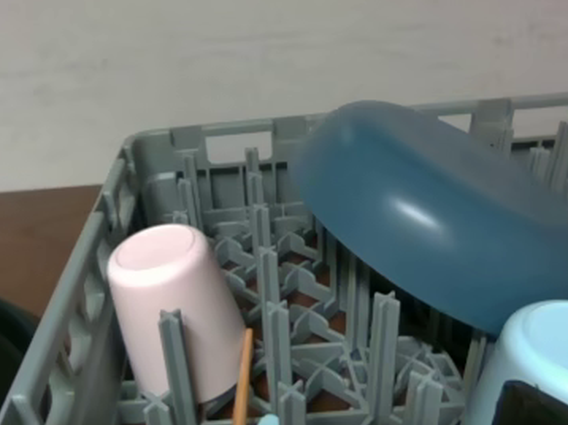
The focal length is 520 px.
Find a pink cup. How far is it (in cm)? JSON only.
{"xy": [164, 271], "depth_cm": 26.1}
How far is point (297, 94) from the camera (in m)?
0.572
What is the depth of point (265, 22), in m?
0.535
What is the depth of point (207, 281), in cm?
27.0
